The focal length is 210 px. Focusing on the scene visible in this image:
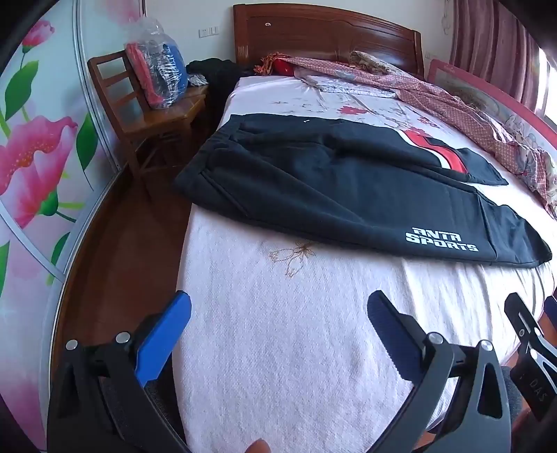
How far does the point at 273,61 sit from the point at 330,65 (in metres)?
0.355

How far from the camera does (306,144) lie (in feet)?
1.123

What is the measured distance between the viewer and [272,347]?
0.562 feet

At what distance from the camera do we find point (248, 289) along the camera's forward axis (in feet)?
0.683

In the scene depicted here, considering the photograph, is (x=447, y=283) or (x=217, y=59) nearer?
(x=447, y=283)

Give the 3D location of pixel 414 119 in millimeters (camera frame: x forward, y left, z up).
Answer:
(611, -522, 440)

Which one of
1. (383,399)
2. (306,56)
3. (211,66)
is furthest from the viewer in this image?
(306,56)

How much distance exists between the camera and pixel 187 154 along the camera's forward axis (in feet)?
2.695

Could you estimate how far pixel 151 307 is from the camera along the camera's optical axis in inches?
27.24

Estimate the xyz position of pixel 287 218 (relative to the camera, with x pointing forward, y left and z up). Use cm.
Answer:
(24.5, -1.0, 1.9)

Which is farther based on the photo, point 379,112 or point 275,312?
point 379,112

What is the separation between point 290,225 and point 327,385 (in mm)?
173

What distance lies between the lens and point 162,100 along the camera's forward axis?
2.734 feet

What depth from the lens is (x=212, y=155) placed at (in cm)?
31.6

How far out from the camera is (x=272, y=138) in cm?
36.0

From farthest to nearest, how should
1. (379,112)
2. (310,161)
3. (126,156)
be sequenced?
(126,156) → (379,112) → (310,161)

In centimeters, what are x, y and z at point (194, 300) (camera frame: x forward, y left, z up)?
(19.9, 8.5, -6.7)

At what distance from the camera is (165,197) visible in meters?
1.085

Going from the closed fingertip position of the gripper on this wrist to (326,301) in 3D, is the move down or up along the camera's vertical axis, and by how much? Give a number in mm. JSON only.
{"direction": "down", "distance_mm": 30}

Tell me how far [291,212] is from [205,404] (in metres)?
0.220

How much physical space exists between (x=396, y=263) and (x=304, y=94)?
76.8 cm

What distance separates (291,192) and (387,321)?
0.208 m

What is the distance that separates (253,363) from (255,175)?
0.230 meters

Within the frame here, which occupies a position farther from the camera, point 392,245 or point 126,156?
point 126,156

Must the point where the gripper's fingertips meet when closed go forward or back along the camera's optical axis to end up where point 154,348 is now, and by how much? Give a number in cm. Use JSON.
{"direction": "back", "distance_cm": 6.5}

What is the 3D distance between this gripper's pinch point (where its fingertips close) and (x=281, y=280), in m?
0.085

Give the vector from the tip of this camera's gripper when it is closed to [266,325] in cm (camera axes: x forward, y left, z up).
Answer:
(5.4, 1.0, -4.9)
